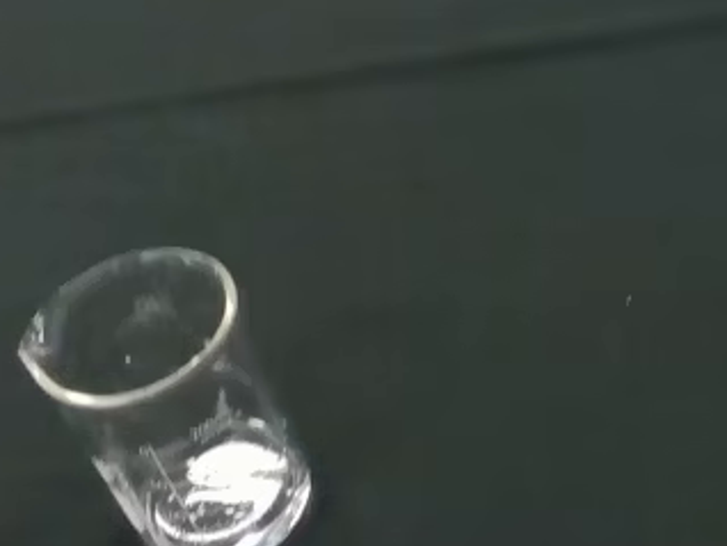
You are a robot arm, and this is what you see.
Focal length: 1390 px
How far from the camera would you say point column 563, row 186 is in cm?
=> 58.3cm
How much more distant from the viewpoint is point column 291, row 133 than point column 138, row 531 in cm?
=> 18.2cm
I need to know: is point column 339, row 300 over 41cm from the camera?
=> yes
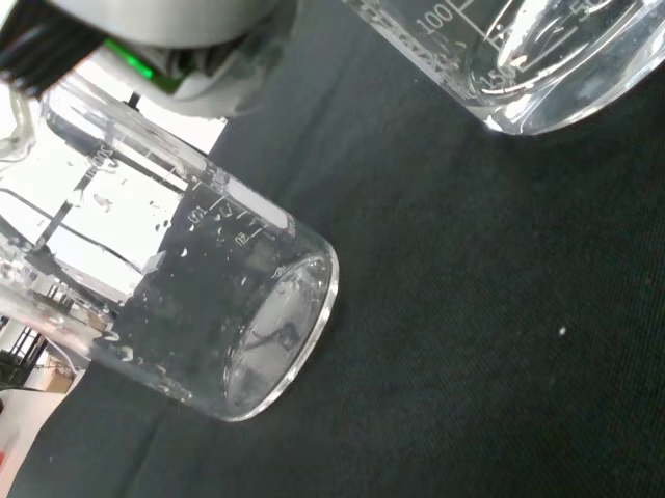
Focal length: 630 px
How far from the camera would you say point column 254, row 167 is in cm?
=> 36.5cm
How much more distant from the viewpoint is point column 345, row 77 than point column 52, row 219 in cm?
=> 16.2cm
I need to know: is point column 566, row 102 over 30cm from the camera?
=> no
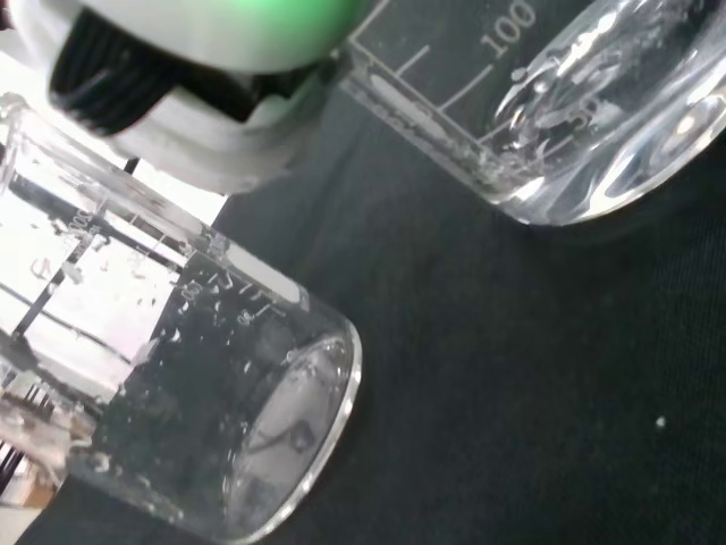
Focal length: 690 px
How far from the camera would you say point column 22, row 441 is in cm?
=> 14.0cm
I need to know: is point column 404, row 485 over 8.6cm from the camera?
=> yes
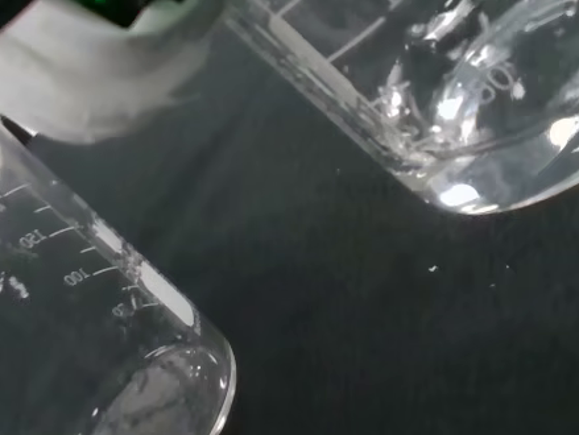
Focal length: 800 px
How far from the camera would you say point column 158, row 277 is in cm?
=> 20.6cm
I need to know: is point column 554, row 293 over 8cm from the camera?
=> yes
